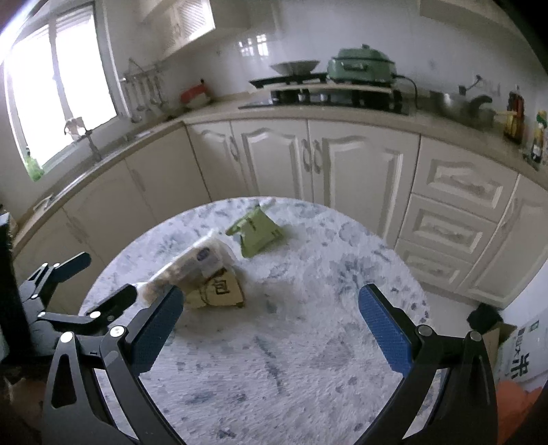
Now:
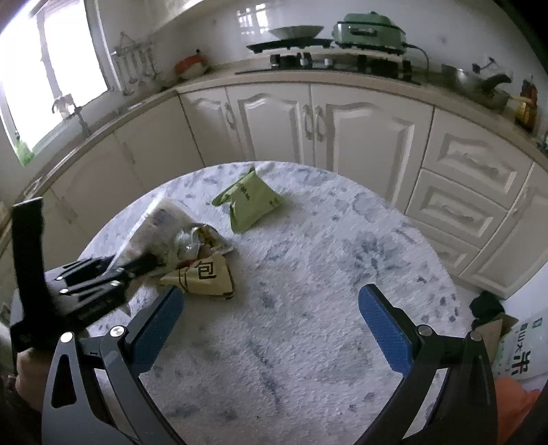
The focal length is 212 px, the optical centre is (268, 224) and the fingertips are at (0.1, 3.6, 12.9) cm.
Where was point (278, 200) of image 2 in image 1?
[278, 231]
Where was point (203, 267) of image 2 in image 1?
[218, 284]
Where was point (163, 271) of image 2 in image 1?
[188, 290]
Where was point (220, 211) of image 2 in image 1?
[231, 239]
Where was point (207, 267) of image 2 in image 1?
[221, 284]
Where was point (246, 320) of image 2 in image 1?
[253, 323]
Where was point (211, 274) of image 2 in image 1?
[226, 290]
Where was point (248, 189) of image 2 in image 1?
[255, 222]
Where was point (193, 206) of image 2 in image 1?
[208, 235]
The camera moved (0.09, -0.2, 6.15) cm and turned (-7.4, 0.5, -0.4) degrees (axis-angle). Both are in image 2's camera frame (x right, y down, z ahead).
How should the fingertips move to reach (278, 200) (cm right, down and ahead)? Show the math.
Same point in image 1: (278, 231)
Lens distortion: small
Corrected for the turn = (278, 231) rotated by (7.4, -0.5, 0.4) degrees = (276, 204)
Disparity in y = 204 - 200 = 4 px, too small to triangulate
Depth by eye ≈ 25.5 cm
Right of the camera = (x - centre x) · depth / focal length = (278 - 268) · 25.5 / 212 = 1.2 cm
Down from the camera = (y - centre y) · depth / focal length = (200 - 224) · 25.5 / 212 = -2.9 cm
Offset = (right, down, depth) - fingertips = (1.2, -2.9, 25.5) - (0.1, 3.6, 12.9) = (1.1, -6.5, 12.6) cm
Between the fingers? no
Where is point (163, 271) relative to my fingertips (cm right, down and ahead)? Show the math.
Same point in image 1: (188, 290)
Lens distortion: too large to triangulate
Depth by eye ≈ 19.7 cm
Right of the camera ≈ -10.9 cm
Down from the camera ≈ 4.8 cm
Offset = (right, down, depth) - fingertips = (-10.9, 4.8, 19.7) - (0.1, 3.6, 12.9) = (-11.0, 1.2, 6.8) cm
Between the fingers? no
